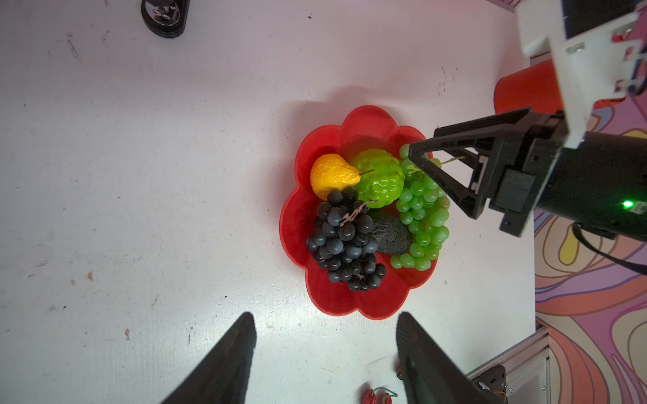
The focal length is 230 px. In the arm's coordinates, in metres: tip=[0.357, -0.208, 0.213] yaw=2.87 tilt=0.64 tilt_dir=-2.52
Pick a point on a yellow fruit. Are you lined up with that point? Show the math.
Yellow fruit: pixel (333, 174)
Going straight down, the gripper lands at: (252, 246)
Offset right in the image ≈ 0.079 m
Offset up in the image ≈ 0.080 m
Image right, in the arm's axes = (cos(yaw), sin(yaw)) = (cos(2.87), sin(2.87)) = (-0.963, 0.268)
Image up, in the arm's axes = (-sin(yaw), cos(yaw)) = (-0.268, -0.963)
Move = offset right × image right + offset up × image up = 0.079 × (-0.963, 0.268) + 0.080 × (-0.268, -0.963) = (-0.098, -0.056) m
New position = tip + move = (0.357, -0.208) + (-0.098, -0.056) = (0.259, -0.264) m
Distance to move = √((-0.098)² + (-0.056)²) = 0.113 m
Lined up (within 0.02 m)? 0.113 ≥ 0.02, so no
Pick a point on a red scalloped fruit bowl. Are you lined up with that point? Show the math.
Red scalloped fruit bowl: pixel (369, 129)
Going straight down, the gripper lands at: (252, 246)
Offset right in the image ≈ 0.145 m
Offset up in the image ≈ 0.142 m
Image right, in the arm's axes = (cos(yaw), sin(yaw)) = (cos(2.87), sin(2.87)) = (-0.963, 0.268)
Image up, in the arm's axes = (-sin(yaw), cos(yaw)) = (-0.268, -0.963)
Move = offset right × image right + offset up × image up = 0.145 × (-0.963, 0.268) + 0.142 × (-0.268, -0.963) = (-0.178, -0.098) m
New position = tip + move = (0.357, -0.208) + (-0.178, -0.098) = (0.179, -0.306) m
Distance to move = √((-0.178)² + (-0.098)²) = 0.203 m
Lined up (within 0.02 m)? 0.203 ≥ 0.02, so no
